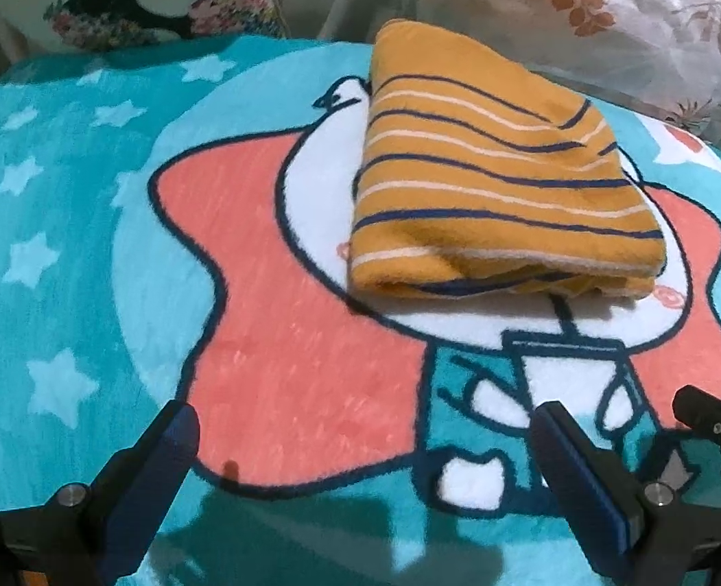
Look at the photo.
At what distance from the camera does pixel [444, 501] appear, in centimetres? 19.8 cm from the camera.
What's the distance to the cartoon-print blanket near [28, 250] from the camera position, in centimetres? About 25.0 cm from the camera.
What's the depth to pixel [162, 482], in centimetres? Maybe 8.9 cm.
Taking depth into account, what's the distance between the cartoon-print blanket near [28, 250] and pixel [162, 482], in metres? Close to 0.274 m.
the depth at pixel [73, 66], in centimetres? I'd say 36.2 cm.
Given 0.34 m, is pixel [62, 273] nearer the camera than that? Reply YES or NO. YES
